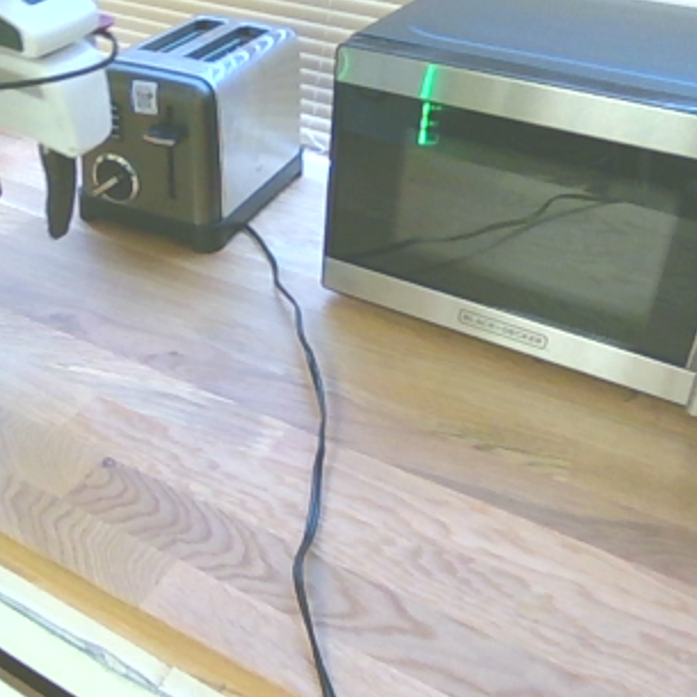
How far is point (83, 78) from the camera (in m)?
0.626
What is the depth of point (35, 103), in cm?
65.3
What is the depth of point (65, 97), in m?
0.620
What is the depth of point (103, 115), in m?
0.649
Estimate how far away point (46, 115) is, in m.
0.651
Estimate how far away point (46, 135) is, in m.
0.663
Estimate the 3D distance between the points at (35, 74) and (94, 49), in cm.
4.6
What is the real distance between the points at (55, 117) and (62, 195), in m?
0.084
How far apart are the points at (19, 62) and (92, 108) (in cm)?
5.8
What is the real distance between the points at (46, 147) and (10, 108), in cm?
3.9
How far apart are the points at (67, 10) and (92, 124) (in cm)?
7.9
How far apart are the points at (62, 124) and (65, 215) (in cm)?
10.5
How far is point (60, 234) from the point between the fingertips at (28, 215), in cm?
4.9
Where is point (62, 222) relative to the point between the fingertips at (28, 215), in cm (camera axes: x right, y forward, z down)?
3.6, -3.7, 0.7
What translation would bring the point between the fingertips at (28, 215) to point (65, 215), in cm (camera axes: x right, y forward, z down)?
3.8, -4.0, 0.1
